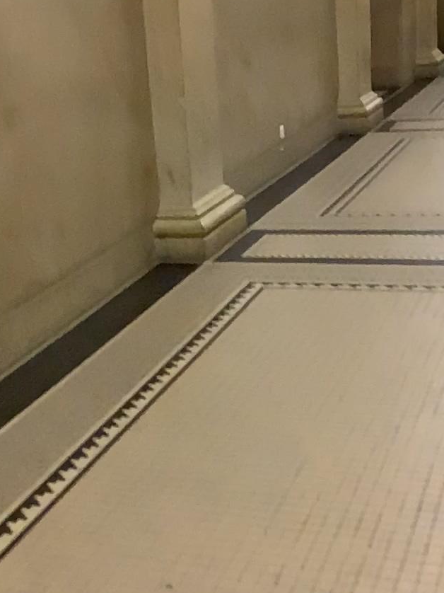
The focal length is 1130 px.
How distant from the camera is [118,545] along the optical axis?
2.85m

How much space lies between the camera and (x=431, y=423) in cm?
349

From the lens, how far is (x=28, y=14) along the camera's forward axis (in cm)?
428

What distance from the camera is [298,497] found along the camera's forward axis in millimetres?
3053

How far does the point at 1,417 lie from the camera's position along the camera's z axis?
3.79 m

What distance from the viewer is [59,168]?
4589 mm

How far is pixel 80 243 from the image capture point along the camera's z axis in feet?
15.8

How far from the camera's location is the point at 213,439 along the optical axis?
347cm
